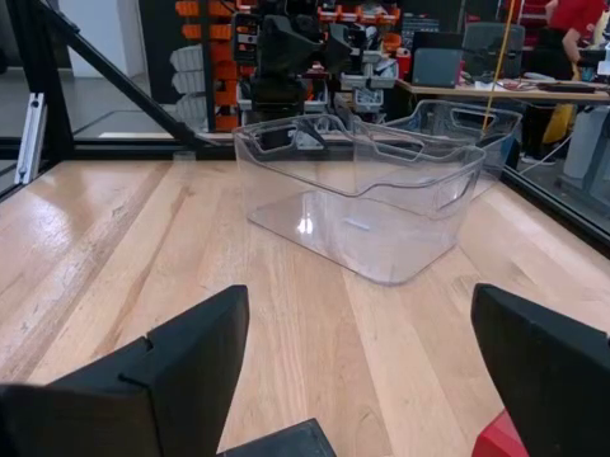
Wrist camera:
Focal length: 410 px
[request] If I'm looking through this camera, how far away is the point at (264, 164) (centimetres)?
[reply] 45.1
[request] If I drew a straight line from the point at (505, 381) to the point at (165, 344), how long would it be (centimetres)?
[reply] 7.1
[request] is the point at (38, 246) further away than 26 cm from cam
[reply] Yes.
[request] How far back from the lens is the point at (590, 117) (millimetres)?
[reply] 2938
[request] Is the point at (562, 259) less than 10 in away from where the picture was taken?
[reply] No.
